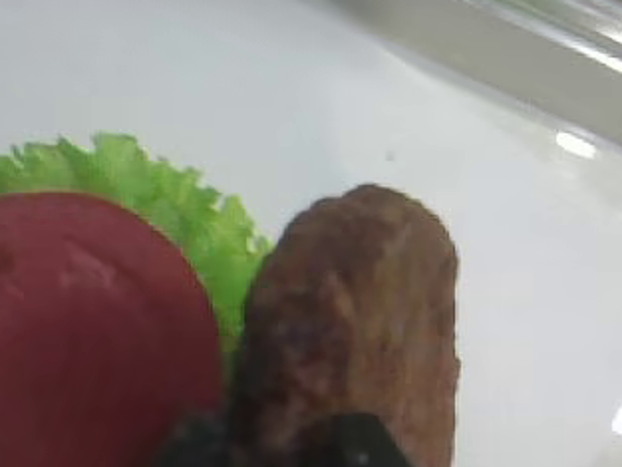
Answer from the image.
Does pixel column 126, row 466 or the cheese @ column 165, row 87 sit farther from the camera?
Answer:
I don't see the cheese anywhere in the frame.
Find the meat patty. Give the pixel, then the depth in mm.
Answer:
column 390, row 328, 126mm
